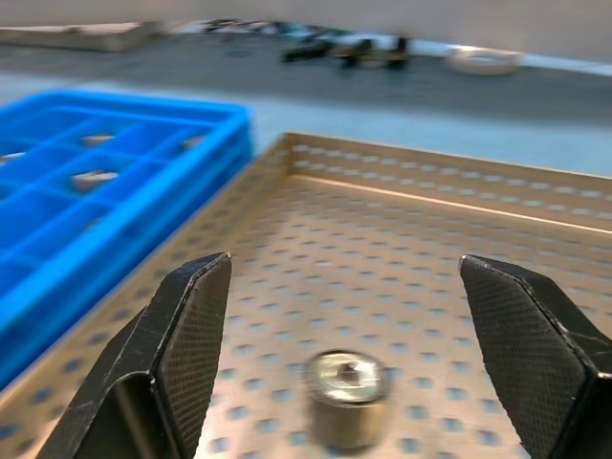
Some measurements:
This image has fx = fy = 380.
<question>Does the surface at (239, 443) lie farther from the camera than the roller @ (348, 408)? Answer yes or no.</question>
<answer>yes</answer>
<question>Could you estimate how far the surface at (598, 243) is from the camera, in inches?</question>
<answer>Approximately 9.3 inches.</answer>
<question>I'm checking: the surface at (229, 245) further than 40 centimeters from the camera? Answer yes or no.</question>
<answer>no</answer>
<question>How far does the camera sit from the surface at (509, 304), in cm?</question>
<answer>7.9 centimeters.</answer>
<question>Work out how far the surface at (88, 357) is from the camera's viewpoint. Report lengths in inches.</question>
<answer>About 6.3 inches.</answer>
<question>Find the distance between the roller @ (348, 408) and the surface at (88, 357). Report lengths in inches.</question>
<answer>4.4 inches</answer>
